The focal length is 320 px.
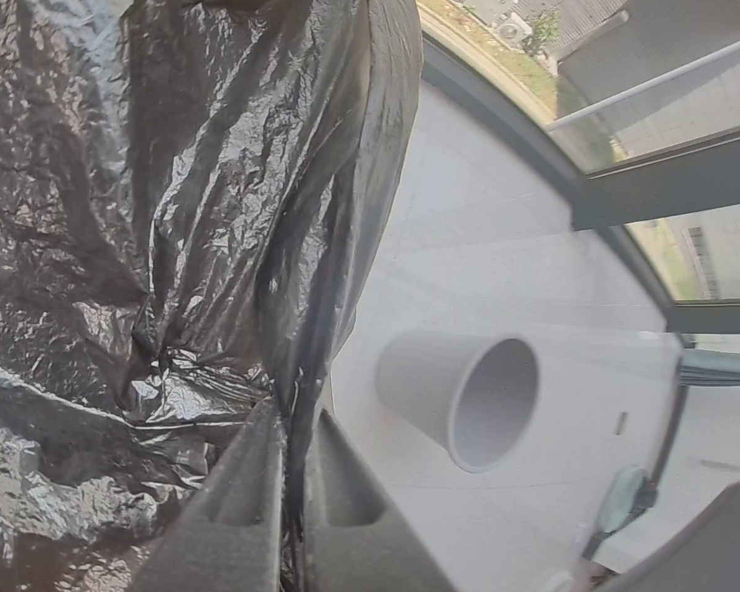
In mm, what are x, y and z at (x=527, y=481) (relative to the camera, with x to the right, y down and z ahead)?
(546, 619, 1022)

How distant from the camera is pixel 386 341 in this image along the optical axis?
676 mm

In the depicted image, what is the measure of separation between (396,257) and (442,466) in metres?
0.533

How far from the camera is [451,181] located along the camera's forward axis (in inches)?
29.26

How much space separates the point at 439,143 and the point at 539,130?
0.393 m

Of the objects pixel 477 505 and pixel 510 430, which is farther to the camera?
pixel 477 505

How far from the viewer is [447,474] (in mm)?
809

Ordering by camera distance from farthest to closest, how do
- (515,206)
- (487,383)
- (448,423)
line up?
(515,206)
(487,383)
(448,423)

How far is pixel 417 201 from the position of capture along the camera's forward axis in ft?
2.274

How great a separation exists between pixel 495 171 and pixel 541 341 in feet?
1.662

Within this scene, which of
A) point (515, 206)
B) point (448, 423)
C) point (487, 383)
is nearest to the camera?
point (448, 423)

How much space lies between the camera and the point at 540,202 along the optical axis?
0.938 meters

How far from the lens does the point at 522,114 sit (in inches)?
32.25

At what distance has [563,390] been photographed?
106.5cm

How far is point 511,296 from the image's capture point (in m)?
0.869

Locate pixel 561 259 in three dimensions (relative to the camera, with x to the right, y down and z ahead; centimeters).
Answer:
(61.6, -9.6, 100.2)

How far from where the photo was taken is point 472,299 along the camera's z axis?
0.793 m

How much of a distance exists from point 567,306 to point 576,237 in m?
0.237

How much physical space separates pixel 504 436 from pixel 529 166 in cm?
75.0

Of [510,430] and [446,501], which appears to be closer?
[510,430]

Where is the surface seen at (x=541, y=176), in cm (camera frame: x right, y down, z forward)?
(55.3, -34.3, 94.6)

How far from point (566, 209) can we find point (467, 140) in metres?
0.497

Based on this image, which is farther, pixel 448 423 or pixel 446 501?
pixel 446 501
